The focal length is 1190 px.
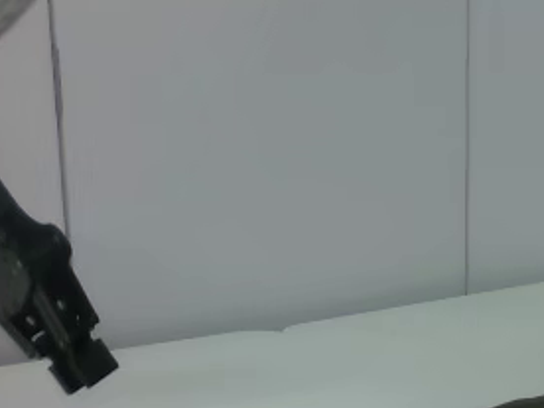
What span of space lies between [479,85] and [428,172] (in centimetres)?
9.7

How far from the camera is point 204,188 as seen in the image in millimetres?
977

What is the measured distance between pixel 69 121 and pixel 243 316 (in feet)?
0.709

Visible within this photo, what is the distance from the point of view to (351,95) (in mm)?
1037

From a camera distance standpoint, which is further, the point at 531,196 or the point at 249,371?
the point at 531,196

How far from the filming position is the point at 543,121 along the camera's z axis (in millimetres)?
1152

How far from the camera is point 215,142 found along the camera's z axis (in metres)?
0.977

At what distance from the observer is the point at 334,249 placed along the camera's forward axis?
104.6 centimetres

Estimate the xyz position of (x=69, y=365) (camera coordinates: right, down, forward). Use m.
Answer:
(-0.105, 0.085, 0.644)

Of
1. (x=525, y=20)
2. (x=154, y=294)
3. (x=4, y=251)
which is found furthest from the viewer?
(x=525, y=20)

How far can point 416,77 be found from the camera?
1070 millimetres

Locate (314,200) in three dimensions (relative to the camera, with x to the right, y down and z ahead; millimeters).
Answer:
(36, -4, 1031)

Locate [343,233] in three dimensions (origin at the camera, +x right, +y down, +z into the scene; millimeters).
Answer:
(62, 26, 1051)

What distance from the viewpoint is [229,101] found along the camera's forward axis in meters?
0.979

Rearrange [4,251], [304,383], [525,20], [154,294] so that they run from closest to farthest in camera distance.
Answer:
1. [4,251]
2. [304,383]
3. [154,294]
4. [525,20]

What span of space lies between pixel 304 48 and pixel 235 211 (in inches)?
5.81

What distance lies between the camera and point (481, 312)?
1.022m

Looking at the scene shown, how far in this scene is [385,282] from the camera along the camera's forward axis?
1079 mm

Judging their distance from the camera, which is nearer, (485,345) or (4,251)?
(4,251)

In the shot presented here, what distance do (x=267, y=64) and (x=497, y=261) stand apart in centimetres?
31.6

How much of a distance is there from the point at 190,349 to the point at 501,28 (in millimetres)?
433

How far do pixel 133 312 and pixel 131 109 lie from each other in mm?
158

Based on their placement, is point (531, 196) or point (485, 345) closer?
point (485, 345)
